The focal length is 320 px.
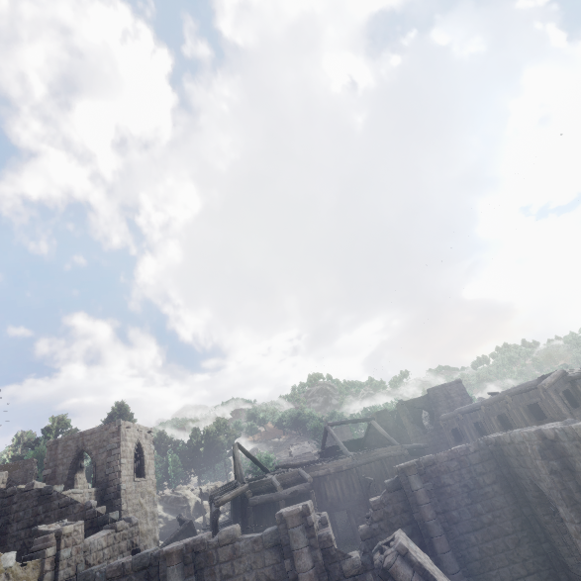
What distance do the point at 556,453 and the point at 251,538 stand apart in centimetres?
1137

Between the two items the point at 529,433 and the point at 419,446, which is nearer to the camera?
the point at 529,433

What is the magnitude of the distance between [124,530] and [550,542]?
20.0m

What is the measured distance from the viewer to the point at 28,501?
18.0m

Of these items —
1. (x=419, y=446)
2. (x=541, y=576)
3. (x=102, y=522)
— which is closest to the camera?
(x=541, y=576)

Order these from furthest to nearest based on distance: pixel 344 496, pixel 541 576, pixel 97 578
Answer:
pixel 344 496 → pixel 541 576 → pixel 97 578

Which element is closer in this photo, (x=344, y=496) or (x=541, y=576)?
(x=541, y=576)

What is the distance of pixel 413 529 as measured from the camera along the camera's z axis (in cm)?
1516

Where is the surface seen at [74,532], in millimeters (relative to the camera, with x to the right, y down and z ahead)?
(-9125, 10262, 13034)

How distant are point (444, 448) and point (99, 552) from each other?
30.6 metres

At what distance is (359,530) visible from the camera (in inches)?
606

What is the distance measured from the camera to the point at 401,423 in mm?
51059

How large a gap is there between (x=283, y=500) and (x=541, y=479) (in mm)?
15789

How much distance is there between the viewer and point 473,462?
16.0 metres

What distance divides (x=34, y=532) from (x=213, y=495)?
16777 millimetres

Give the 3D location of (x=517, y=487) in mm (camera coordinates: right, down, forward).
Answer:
(10534, 9248, 15124)

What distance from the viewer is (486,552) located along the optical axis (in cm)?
1443

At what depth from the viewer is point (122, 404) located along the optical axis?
178ft

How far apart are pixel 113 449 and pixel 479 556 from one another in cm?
2443

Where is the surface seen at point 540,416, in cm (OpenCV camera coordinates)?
(1730, 879, 2253)

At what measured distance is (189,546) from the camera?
38.3 feet

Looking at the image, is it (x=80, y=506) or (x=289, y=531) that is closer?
(x=289, y=531)

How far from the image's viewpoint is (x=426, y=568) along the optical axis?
1053 cm
